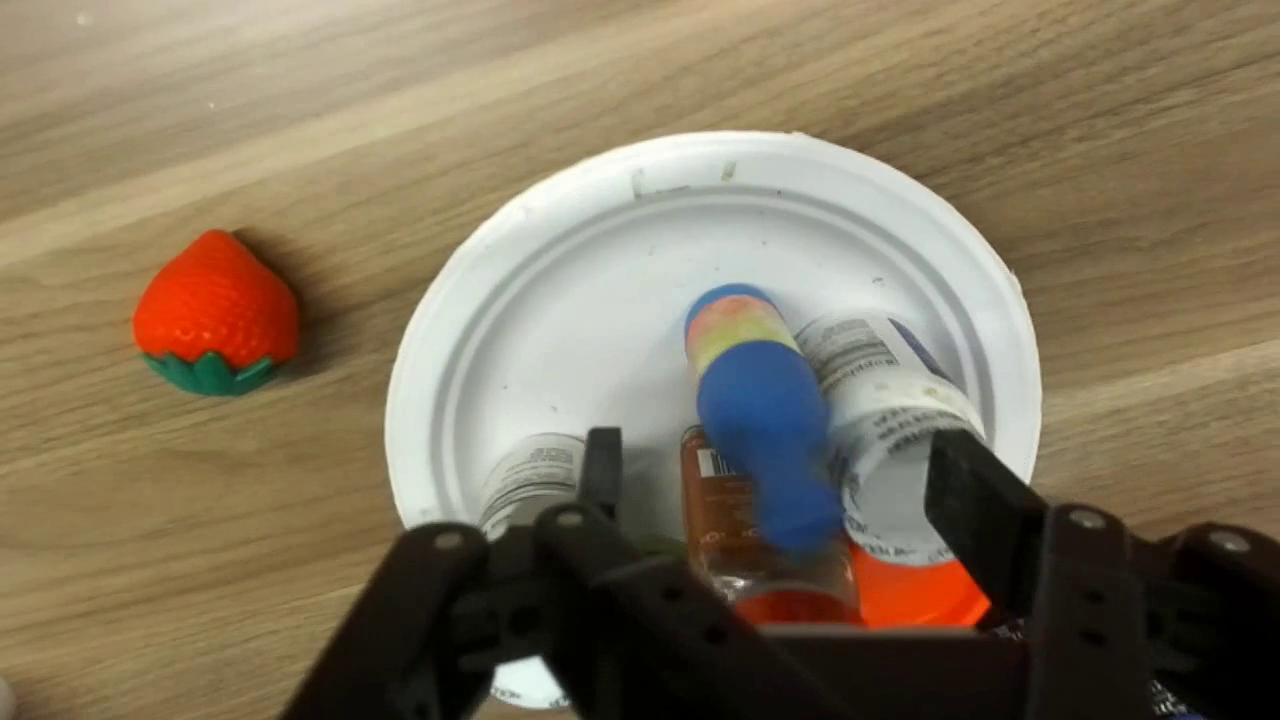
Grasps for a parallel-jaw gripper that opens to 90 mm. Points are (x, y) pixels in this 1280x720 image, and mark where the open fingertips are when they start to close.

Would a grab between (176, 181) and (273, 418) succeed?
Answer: Yes

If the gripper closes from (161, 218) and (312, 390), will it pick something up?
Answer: Yes

